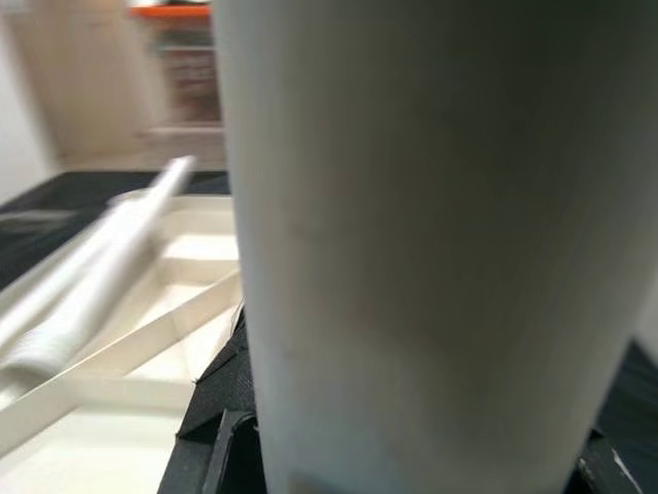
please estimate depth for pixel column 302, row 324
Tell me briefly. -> 2.0 in.
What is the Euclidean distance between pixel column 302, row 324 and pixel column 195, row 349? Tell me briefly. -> I'd say 12.0 in.
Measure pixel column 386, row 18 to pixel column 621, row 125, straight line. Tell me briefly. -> About 0.9 in, straight-line.
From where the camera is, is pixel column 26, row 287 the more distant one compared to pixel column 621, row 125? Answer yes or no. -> yes
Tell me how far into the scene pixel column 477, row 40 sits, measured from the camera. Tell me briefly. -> Depth: 1.4 in.
